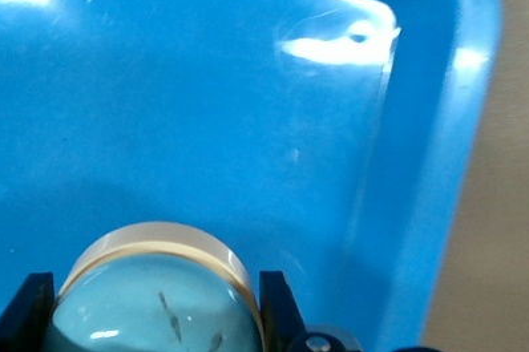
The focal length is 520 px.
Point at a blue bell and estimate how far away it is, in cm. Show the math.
Pixel: (161, 324)
Edge pixels: (51, 322), (262, 322)
Size in the image = 262 - 51 = 211 px
Physical size ~ 5.3 cm
Distance = focal length * physical size / size in the image = 520 * 5.3 / 211 = 13.1 cm
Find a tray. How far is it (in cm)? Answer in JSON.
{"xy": [93, 79], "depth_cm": 20.6}
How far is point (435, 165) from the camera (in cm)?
17.1
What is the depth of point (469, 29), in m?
0.17
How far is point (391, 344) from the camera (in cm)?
17.7
